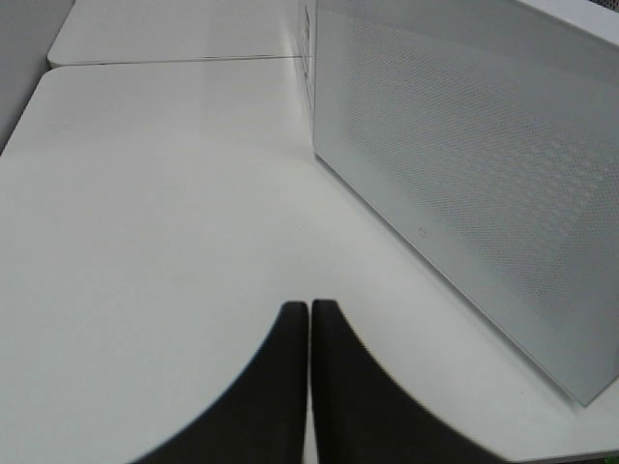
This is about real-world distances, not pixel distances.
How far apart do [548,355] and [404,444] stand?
0.348 meters

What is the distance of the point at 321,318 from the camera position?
0.349ft

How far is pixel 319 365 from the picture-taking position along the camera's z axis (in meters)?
0.090

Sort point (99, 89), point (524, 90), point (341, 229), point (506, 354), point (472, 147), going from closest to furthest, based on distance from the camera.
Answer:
point (524, 90), point (472, 147), point (506, 354), point (341, 229), point (99, 89)

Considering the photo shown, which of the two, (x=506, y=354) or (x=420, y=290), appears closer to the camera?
(x=506, y=354)

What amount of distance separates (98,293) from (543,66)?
1.259 ft

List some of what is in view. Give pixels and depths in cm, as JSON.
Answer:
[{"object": "table", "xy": [145, 193], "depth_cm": 50.8}, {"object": "open microwave door", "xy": [464, 174], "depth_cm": 35.0}]

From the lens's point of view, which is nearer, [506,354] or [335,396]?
[335,396]

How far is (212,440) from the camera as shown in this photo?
0.063m

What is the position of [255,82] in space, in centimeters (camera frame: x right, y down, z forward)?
(-7.1, -17.5, 65.1)

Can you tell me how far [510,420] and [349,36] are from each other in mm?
325

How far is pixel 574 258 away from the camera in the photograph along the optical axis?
0.298 meters

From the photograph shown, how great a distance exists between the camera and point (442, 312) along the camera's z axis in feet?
1.352

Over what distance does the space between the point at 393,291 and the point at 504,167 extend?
15.8 cm

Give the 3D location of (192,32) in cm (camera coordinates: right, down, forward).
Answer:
(-17.7, -27.6, 74.2)

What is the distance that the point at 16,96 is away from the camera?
606 millimetres

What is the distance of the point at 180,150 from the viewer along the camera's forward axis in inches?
21.92

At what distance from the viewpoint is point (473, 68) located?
1.000 ft
